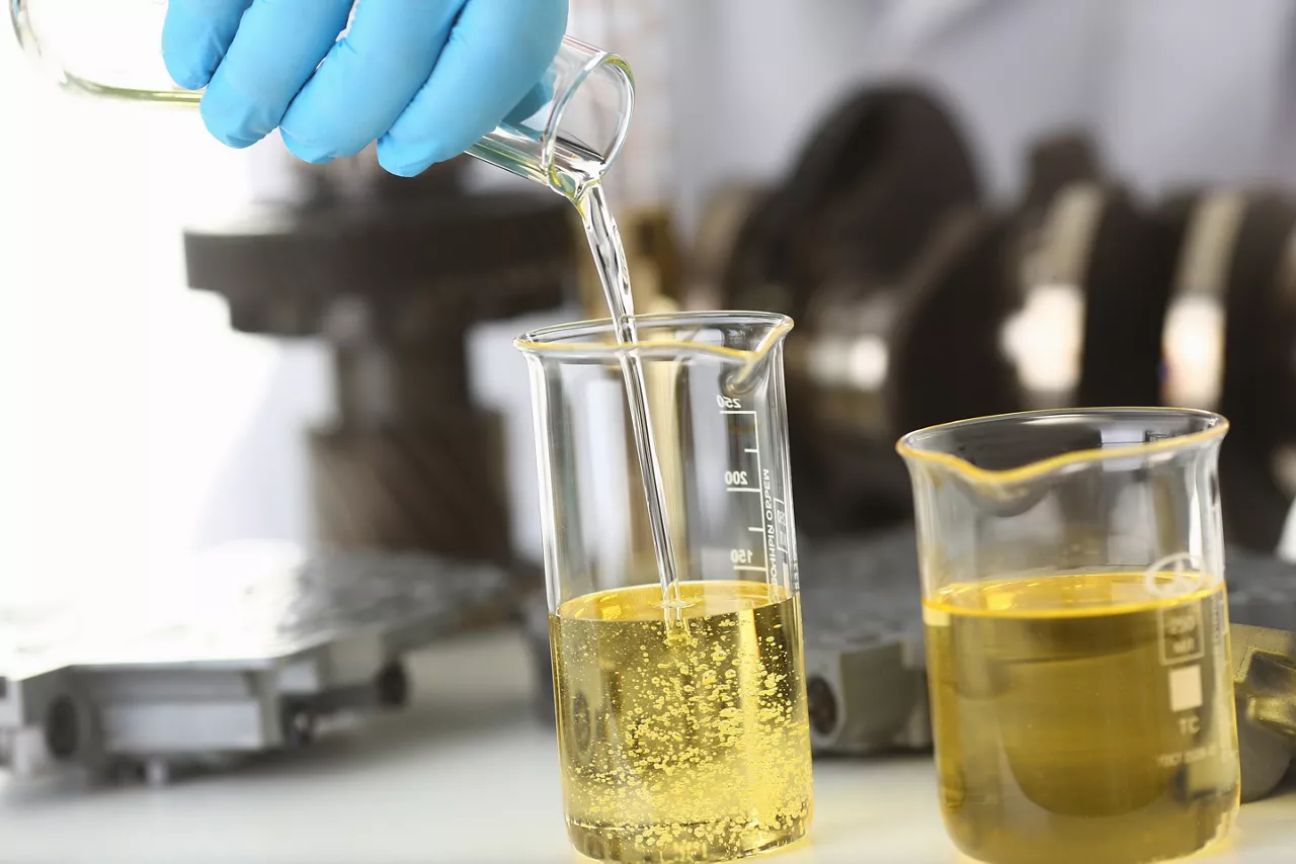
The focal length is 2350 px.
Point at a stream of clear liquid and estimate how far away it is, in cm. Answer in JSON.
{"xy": [632, 373], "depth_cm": 58.5}
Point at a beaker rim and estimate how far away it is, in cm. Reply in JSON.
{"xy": [1072, 457], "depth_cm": 54.3}
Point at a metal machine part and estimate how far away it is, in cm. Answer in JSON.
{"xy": [836, 266], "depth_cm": 93.8}
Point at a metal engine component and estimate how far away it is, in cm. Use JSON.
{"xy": [396, 337], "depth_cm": 86.1}
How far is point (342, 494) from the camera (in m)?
0.877
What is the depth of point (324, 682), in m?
0.668
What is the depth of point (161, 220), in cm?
110.1
